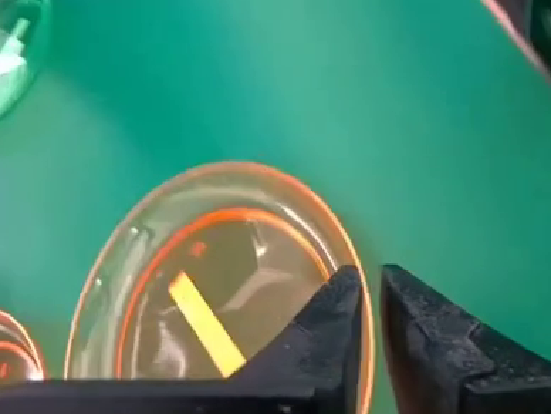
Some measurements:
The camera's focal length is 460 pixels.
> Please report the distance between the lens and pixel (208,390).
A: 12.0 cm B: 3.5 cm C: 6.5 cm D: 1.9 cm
B
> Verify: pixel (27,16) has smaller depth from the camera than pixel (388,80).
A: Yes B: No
B
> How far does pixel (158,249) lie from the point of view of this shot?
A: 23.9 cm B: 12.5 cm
A
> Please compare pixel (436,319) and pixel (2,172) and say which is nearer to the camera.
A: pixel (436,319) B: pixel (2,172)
A
